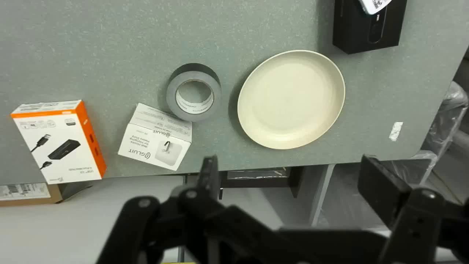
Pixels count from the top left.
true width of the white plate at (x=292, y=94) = 0.250 m
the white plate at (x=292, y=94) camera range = 0.637 m
